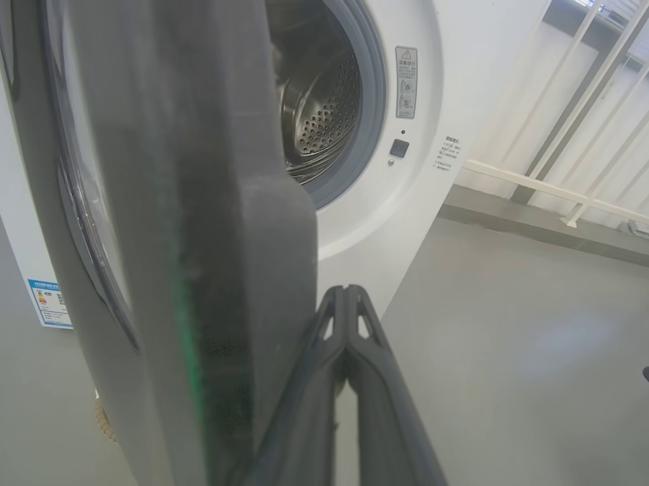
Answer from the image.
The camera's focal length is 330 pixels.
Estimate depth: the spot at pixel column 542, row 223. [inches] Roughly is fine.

57 in

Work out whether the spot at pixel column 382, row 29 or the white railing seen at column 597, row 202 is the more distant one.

the white railing seen at column 597, row 202

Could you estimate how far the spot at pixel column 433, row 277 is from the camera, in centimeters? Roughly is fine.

101 cm

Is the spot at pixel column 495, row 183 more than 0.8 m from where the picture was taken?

yes

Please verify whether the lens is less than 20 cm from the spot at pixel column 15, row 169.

no

